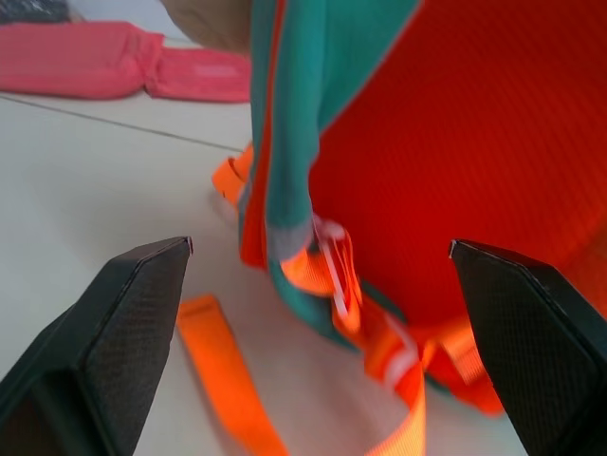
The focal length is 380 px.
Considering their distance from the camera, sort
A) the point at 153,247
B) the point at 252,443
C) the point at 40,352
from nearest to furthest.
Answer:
1. the point at 40,352
2. the point at 153,247
3. the point at 252,443

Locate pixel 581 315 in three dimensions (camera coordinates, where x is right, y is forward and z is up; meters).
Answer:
(0.047, 0.061, -0.015)

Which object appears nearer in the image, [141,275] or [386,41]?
[141,275]

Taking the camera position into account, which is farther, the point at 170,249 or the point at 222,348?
the point at 222,348

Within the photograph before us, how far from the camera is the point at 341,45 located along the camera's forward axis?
0.099 metres

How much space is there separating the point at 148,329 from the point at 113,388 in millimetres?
14

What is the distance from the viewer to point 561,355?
61 mm

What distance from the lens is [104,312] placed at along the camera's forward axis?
2.40 inches

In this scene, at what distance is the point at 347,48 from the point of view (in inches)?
3.91

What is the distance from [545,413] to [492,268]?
2.9 centimetres

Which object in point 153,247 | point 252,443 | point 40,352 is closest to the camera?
point 40,352

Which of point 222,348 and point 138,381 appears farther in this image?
point 222,348

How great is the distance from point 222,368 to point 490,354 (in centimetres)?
12.8

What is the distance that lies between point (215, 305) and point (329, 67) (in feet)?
0.465

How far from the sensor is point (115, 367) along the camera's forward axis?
0.200ft

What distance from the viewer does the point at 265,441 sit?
0.498 ft

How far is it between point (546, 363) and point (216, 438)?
0.462ft

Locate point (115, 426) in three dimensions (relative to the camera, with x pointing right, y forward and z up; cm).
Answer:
(-3.0, 6.1, -3.3)

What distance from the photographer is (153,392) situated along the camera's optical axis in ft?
0.246

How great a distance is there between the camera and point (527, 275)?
71 mm

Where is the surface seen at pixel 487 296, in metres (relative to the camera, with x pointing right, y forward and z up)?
(0.042, 0.083, -0.015)

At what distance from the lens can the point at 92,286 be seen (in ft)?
0.219
